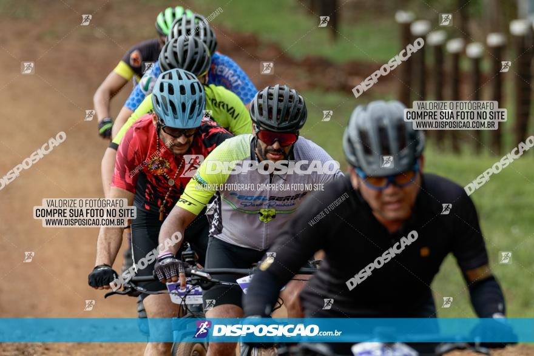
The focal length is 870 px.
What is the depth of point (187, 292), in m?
6.637
